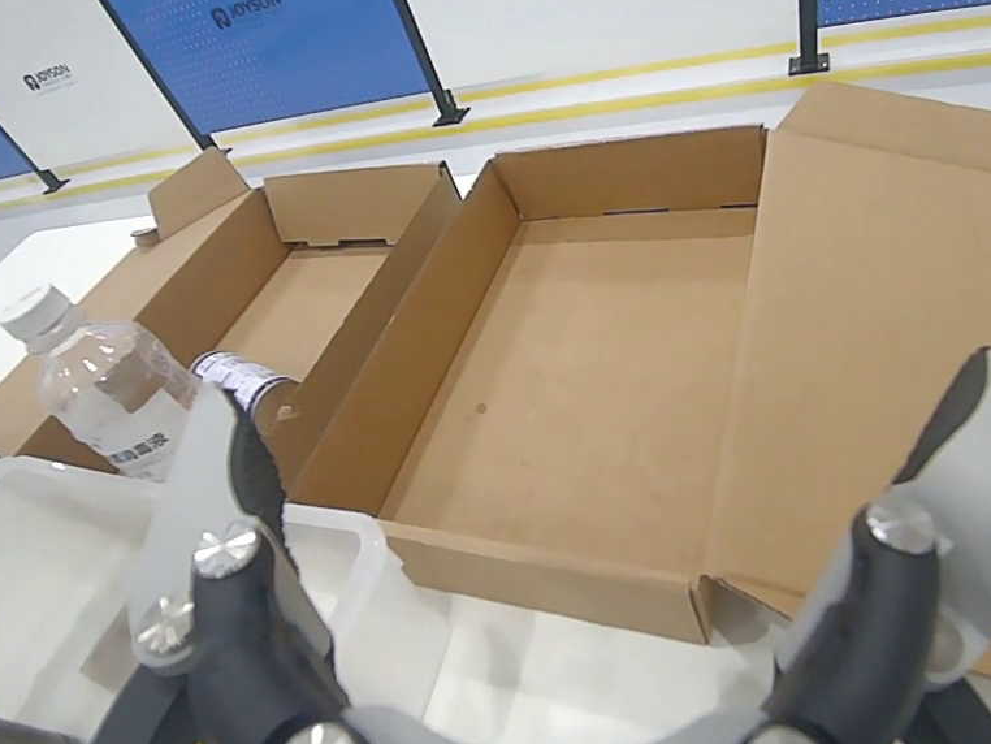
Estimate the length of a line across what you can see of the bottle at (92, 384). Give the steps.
True size: about 6.2 cm
Opposite edges: (59, 420), (145, 329)
Apparent size = sqrt((145 - 59)^2 + (420 - 329)^2) = 125 px
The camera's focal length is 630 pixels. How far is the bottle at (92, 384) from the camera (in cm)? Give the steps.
Distance = focal length * true size / apparent size = 630 * 6.2 / 125 = 31.2 cm
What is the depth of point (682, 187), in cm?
46.7
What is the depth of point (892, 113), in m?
0.407
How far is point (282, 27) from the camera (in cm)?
263.0
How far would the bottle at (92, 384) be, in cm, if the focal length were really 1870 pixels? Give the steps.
Distance = focal length * true size / apparent size = 1870 * 6.2 / 125 = 92.8 cm
